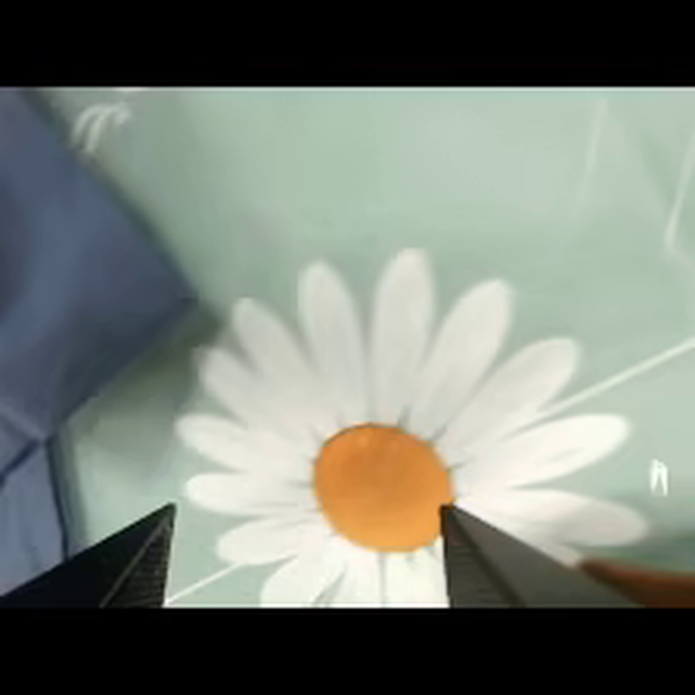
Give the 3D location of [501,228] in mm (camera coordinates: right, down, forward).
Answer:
(45, -36, 162)

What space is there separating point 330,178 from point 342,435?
0.070 meters

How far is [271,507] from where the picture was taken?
8.67 inches

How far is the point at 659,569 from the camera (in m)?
0.184

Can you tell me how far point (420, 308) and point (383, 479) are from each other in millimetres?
52

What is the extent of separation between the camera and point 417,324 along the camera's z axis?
0.178 m

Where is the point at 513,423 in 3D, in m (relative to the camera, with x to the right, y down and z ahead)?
(0.054, 0.009, 0.180)

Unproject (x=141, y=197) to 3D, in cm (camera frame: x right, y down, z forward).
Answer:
(-4.3, -5.1, 19.1)

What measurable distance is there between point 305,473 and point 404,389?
0.043 meters

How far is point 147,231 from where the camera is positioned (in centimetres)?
19.5

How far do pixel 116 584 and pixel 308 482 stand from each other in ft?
0.249

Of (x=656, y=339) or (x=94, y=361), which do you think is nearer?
(x=656, y=339)

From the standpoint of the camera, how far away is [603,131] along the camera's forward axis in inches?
5.78

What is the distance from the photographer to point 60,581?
0.141 metres

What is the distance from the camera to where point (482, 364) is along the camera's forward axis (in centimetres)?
17.7

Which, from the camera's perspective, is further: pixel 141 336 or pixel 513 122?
pixel 141 336

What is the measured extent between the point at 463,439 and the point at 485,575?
0.125 ft

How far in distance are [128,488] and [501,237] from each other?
147 millimetres

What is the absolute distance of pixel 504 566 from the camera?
0.153m

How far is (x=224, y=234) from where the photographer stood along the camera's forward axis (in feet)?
0.614

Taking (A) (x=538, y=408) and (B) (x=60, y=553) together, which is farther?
(B) (x=60, y=553)
